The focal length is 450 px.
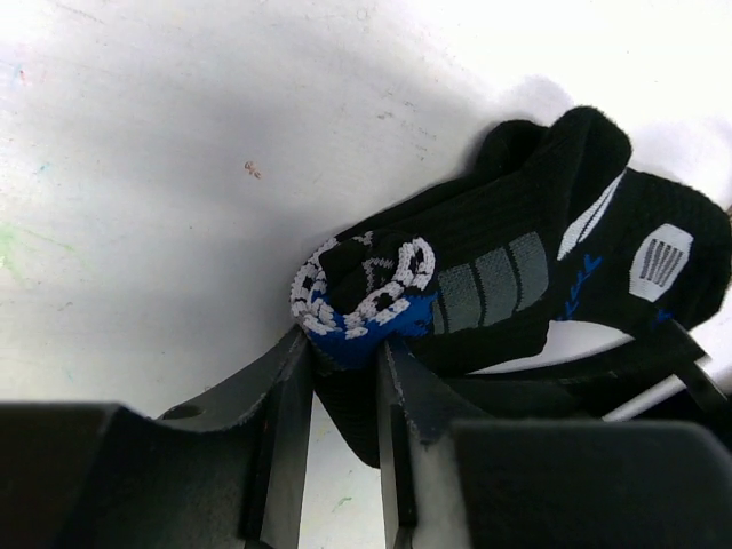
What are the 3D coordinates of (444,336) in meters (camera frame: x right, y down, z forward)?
(0.031, 0.023, 0.172)

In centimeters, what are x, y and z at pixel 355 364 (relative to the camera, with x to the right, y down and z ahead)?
(-0.3, 2.7, 13.8)

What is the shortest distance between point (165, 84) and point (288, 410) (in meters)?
0.087

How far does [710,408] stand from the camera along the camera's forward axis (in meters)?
0.173

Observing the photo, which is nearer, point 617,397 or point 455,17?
point 455,17

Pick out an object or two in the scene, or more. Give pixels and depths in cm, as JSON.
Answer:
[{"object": "half-rolled black sock", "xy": [515, 275], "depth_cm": 16.8}]

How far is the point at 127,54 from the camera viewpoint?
107mm

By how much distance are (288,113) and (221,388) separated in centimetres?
8.3

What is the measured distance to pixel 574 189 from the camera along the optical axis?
0.587 feet

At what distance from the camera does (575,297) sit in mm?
219

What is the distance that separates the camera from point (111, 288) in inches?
4.90

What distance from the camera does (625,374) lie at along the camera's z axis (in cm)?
18.7

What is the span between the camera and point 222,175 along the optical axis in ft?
0.423

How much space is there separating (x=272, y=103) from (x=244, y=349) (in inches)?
3.18

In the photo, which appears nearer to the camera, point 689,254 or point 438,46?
point 438,46

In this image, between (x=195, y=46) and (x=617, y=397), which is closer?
(x=195, y=46)

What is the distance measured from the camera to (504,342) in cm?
18.5

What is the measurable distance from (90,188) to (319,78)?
70mm
